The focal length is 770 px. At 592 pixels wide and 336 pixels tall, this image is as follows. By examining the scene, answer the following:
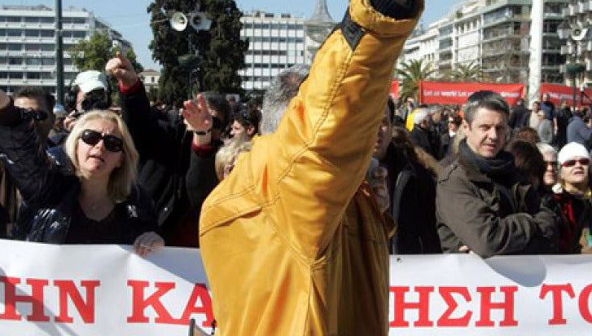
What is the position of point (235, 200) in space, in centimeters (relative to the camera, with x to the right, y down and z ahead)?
(-13, 7, 174)

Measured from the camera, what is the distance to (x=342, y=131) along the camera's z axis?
1433 mm

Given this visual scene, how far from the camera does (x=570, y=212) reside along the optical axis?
4615mm

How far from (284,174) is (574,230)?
3.41m

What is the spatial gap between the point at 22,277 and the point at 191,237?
889 millimetres

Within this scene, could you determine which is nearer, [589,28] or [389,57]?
[389,57]

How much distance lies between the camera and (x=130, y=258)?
12.1 ft

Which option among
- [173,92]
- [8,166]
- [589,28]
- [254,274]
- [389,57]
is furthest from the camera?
[173,92]

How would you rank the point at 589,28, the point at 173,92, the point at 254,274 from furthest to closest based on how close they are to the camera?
the point at 173,92 > the point at 589,28 > the point at 254,274

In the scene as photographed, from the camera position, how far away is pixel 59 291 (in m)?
3.65

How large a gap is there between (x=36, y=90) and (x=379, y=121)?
5.32 metres

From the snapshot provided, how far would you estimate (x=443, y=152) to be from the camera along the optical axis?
1101cm

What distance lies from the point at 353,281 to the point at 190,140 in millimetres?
2964

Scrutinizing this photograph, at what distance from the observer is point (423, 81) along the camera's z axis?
72.7ft

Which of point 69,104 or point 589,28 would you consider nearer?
point 69,104

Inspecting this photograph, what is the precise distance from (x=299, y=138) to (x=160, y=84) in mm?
55791

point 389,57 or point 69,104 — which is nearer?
point 389,57

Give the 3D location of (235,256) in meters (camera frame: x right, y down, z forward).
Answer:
(-0.14, 0.20, 1.75)

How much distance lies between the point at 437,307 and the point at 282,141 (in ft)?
7.76

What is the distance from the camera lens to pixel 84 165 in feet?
11.9

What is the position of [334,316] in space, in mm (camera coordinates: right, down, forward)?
(85, 326, 1694)

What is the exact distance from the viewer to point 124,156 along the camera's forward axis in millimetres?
3736

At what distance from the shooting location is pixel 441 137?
1228 cm
